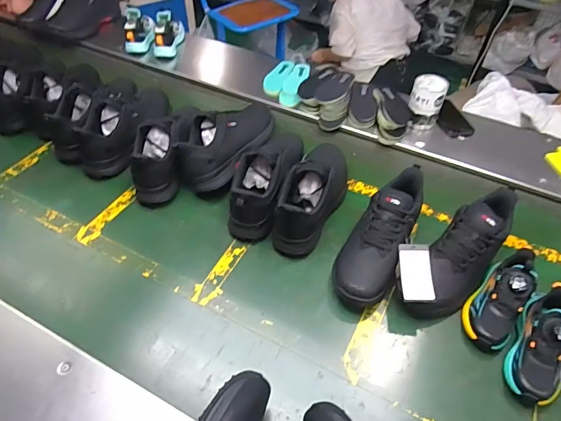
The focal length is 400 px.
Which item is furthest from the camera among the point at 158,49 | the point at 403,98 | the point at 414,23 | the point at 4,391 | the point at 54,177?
the point at 414,23

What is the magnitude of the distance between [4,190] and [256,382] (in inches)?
30.86

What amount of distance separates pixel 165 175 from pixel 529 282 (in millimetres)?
733

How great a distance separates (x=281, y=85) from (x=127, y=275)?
28.52 inches

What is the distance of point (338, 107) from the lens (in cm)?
110.7

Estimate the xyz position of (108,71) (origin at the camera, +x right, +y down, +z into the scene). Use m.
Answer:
(-0.548, -0.442, 1.286)

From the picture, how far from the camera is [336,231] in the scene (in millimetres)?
900

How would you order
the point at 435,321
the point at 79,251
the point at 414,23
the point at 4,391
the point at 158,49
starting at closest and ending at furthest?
the point at 4,391 → the point at 435,321 → the point at 79,251 → the point at 158,49 → the point at 414,23

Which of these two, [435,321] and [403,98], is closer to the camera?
[435,321]

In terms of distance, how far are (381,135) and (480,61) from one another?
143.2 centimetres

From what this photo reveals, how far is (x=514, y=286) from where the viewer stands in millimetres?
693

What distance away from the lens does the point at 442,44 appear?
8.342 feet

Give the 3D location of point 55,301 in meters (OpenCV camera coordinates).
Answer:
(-0.429, 0.174, 0.769)

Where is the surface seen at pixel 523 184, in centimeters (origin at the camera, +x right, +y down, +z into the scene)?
(60.0, -6.3, 99.7)

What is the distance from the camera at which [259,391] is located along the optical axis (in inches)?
22.28

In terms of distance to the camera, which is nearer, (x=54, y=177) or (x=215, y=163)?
(x=215, y=163)

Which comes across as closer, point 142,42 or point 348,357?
point 348,357

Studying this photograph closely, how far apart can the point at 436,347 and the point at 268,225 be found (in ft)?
1.281

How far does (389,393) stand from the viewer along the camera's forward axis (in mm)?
659

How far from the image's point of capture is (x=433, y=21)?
245.5 centimetres

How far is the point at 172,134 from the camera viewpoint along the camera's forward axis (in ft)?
2.937

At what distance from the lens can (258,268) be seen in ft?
2.699

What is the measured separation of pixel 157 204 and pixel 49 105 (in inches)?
16.15
